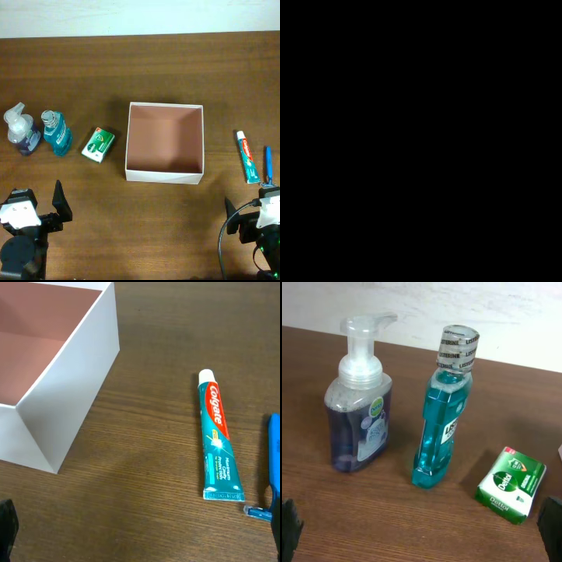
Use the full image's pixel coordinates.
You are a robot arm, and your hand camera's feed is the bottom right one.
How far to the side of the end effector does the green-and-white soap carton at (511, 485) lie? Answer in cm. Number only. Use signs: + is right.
+9.8
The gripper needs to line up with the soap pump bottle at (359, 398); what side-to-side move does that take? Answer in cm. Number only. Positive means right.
-5.9
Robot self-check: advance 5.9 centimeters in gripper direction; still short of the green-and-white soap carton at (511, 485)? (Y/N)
Y.
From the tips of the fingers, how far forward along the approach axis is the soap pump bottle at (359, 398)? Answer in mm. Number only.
152
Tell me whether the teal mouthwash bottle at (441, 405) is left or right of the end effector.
right
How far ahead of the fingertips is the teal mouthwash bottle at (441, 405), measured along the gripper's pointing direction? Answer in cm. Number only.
13.0
